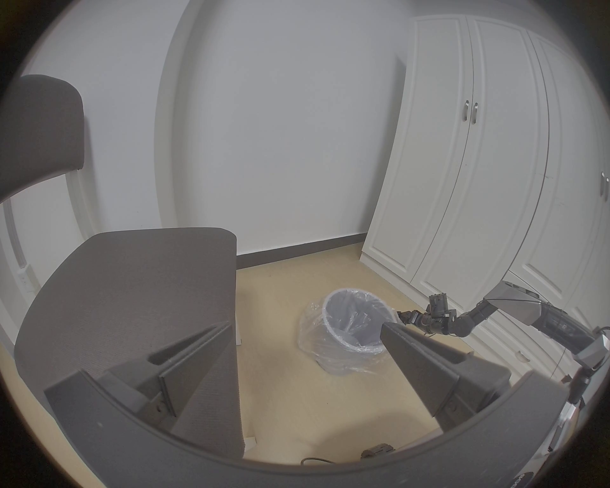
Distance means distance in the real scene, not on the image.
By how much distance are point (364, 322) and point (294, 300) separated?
350mm

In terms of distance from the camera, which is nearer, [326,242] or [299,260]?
[299,260]

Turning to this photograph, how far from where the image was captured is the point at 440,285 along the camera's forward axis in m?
0.705

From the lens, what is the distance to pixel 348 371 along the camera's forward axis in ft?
1.545

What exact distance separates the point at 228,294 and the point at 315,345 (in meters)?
0.301

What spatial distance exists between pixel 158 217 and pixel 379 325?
71.6cm

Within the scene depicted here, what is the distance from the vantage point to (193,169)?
531 mm

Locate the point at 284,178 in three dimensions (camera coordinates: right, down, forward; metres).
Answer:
(-0.106, -0.332, 0.777)

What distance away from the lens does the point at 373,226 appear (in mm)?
1030

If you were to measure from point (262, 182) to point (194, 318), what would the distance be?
698 millimetres

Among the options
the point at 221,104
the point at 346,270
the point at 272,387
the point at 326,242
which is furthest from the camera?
the point at 326,242

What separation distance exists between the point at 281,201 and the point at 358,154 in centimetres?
61.0

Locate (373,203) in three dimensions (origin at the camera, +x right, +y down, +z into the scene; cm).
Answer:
(57.8, -35.3, 131.6)

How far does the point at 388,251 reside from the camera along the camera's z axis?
0.960m

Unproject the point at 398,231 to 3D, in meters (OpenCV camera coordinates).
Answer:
(0.543, -0.080, 0.882)

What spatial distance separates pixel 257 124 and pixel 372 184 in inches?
37.52

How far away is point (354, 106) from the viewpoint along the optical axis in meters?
0.759

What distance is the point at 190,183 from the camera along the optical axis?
0.548 metres

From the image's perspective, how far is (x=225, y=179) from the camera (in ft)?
2.047

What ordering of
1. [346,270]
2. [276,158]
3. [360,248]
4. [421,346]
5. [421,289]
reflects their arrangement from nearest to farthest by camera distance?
[421,346] → [276,158] → [421,289] → [346,270] → [360,248]

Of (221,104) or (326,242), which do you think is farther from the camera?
(326,242)

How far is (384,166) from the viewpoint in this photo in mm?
1164

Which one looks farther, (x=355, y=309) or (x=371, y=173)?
(x=371, y=173)
